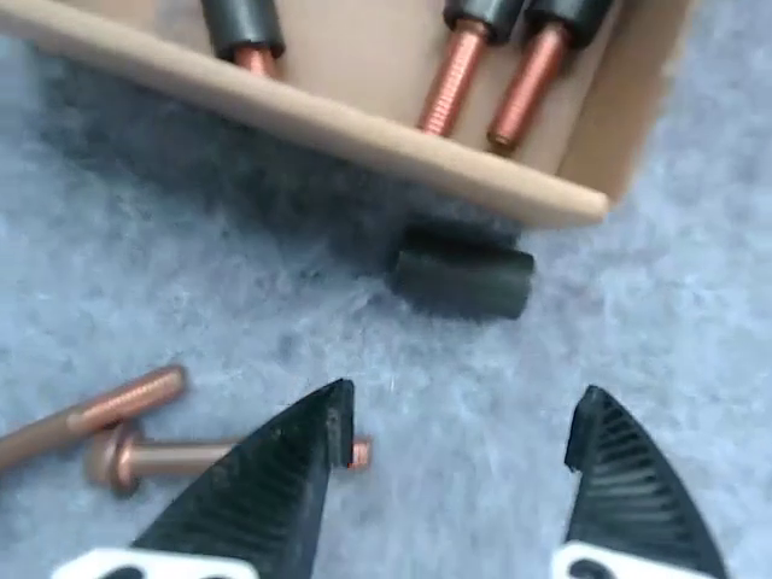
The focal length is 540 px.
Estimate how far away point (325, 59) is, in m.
0.14
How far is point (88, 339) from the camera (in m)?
0.15
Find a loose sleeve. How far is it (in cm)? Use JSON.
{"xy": [465, 275], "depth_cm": 13.5}
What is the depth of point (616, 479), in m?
0.09
